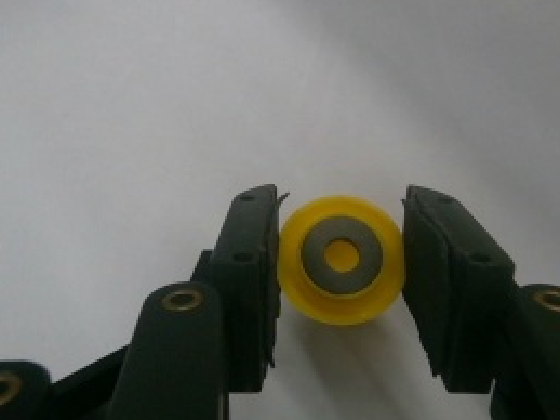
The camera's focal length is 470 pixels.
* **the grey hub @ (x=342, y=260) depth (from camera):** 0.09 meters
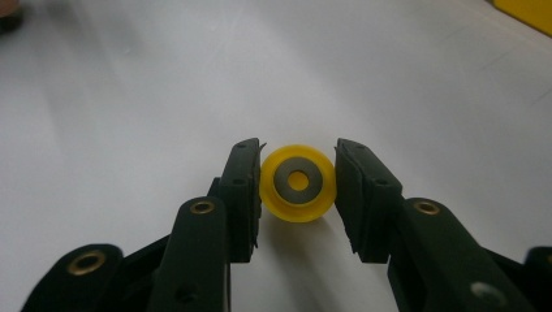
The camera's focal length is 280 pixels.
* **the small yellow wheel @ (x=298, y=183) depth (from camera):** 0.09 meters
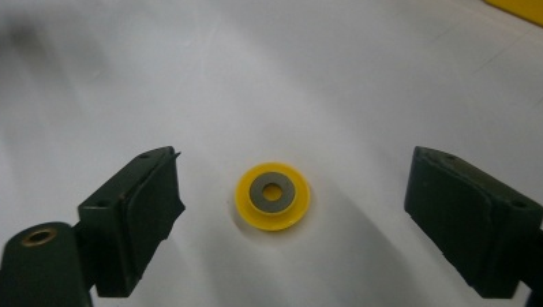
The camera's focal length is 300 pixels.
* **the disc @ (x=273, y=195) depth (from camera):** 0.12 meters
